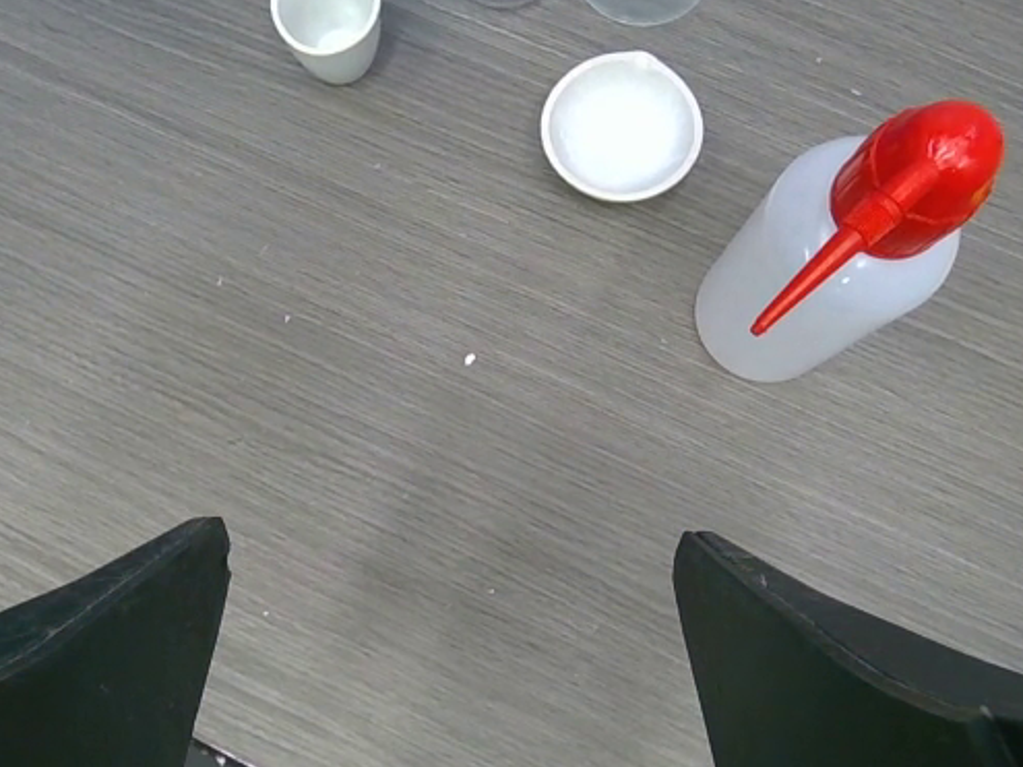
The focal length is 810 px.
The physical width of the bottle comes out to 2.2 in.
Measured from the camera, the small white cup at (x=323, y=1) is 13.3 in away.
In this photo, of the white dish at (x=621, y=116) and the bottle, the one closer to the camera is the bottle.
